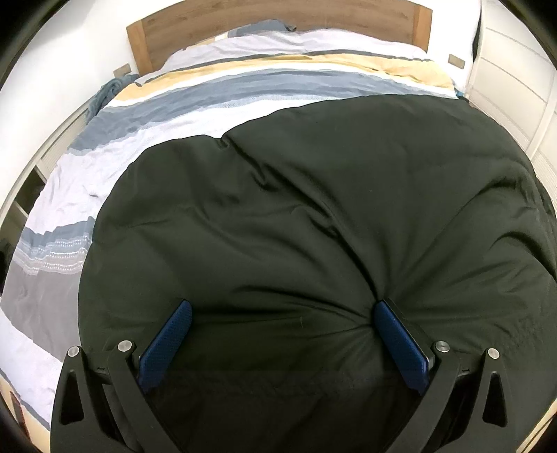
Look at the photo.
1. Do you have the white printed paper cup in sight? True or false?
False
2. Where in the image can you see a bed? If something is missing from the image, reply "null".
column 139, row 115
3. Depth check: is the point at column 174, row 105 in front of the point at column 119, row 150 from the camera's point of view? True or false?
False
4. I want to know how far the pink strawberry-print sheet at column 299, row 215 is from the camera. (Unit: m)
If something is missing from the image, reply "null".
null
